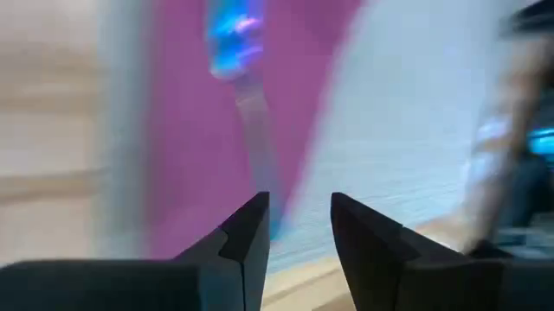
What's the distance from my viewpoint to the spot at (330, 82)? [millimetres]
228
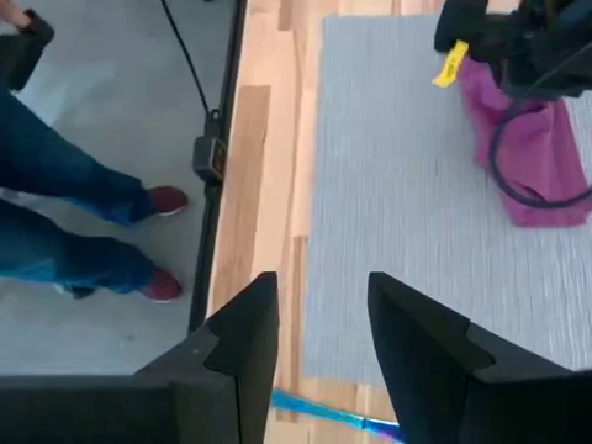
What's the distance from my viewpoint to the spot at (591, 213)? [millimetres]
463
